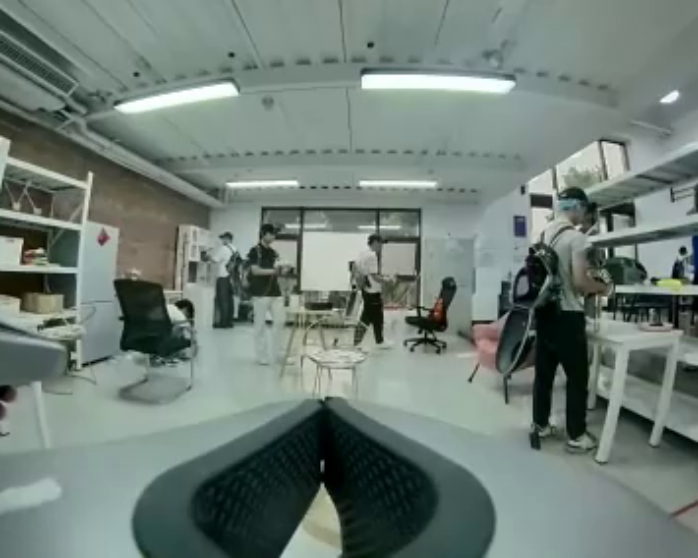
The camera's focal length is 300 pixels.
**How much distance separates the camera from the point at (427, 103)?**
In this image, the depth of the point at (427, 103) is roughly 2772 mm.

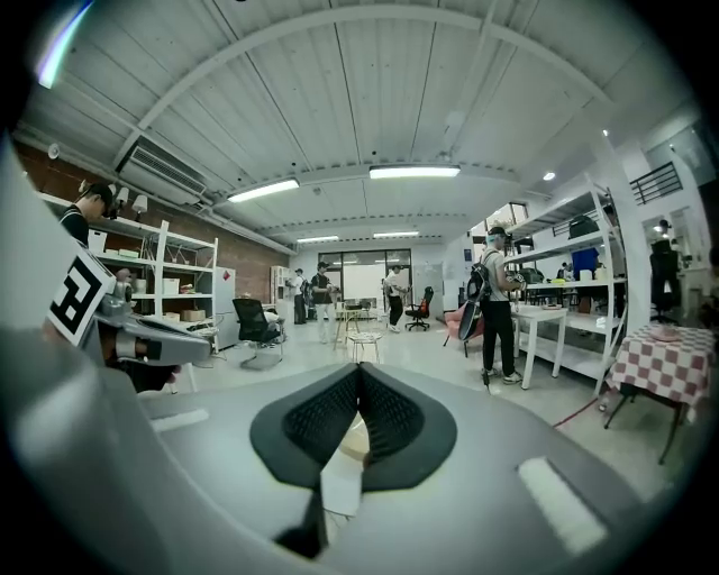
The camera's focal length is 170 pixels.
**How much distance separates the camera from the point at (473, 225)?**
In this image, the depth of the point at (473, 225) is roughly 3891 mm.

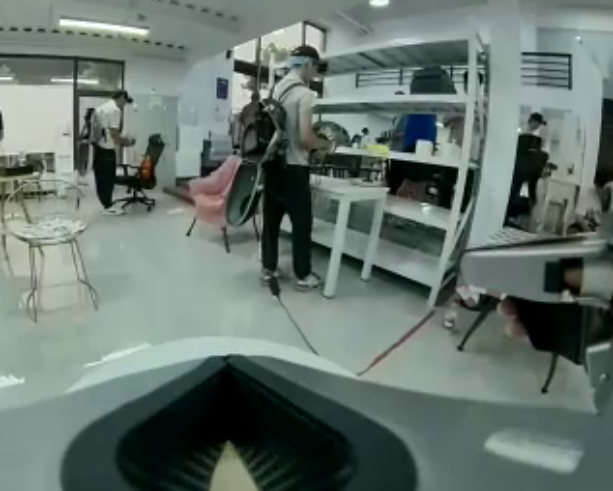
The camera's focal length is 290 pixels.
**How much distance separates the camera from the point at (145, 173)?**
In this image, the depth of the point at (145, 173) is roughly 3359 mm.

